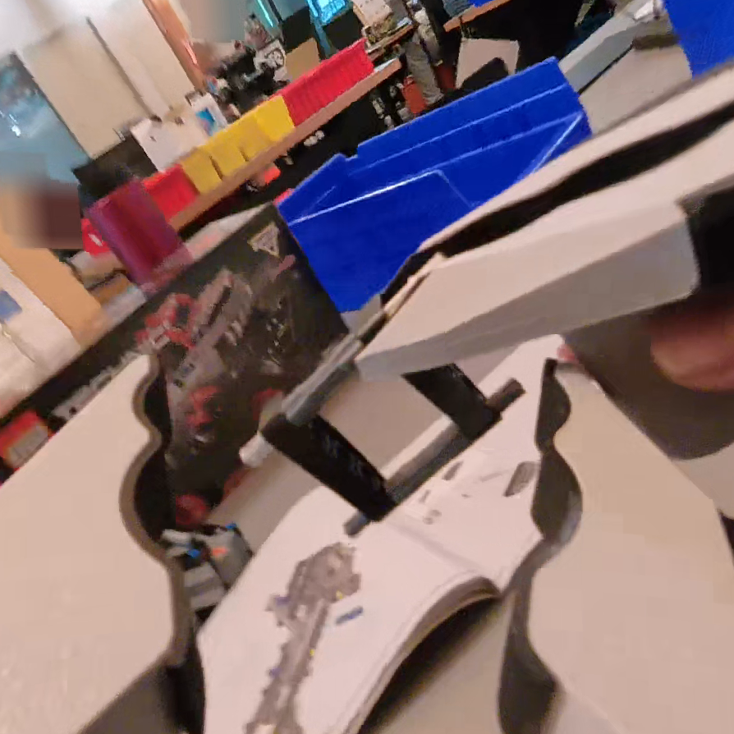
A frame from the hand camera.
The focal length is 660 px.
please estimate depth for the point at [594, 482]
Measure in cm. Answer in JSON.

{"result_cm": 9.6}

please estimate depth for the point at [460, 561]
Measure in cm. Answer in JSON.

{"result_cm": 28.5}

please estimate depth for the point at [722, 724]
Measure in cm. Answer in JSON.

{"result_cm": 6.2}

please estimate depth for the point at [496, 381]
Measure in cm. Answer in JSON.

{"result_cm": 41.2}

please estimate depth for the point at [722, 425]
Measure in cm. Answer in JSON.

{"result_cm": 13.4}

